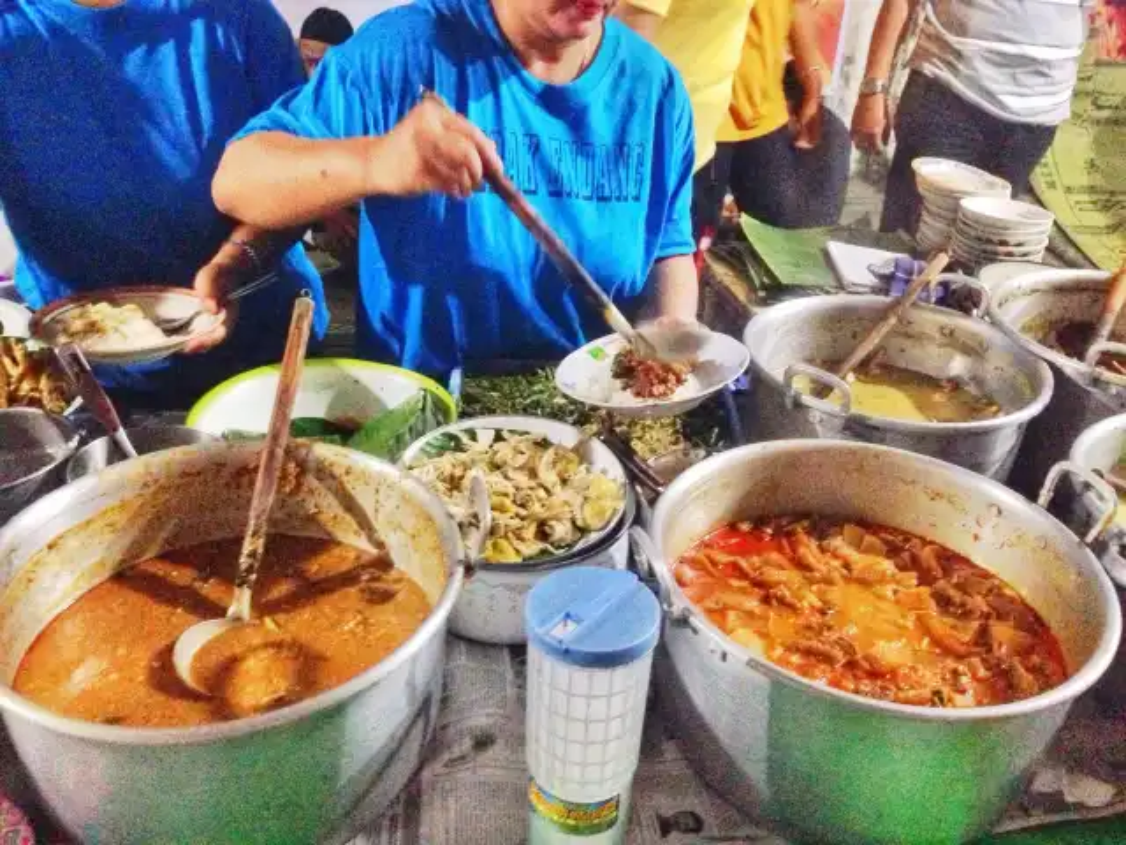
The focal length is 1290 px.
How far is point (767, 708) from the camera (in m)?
1.021
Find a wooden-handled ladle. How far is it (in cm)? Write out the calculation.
Position in the image: (257, 500)
Endpoints: (197, 690), (310, 300)
Apparent size = √((310 - 197)² + (690 - 300)²) = 406 px
Physical size ≈ 35.6 cm
Depth = focal length · physical size / apparent size = 1290 · 35.6 / 406 = 113.1 cm
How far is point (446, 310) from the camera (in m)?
1.623
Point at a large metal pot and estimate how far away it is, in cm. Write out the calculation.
Position in the image: (905, 349)
Endpoints: (753, 356), (1045, 402)
Apparent size = √((1045 - 753)² + (402 - 356)²) = 296 px
Physical size ≈ 35.3 cm
Depth = focal length · physical size / apparent size = 1290 · 35.3 / 296 = 153.8 cm
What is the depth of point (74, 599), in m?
1.155
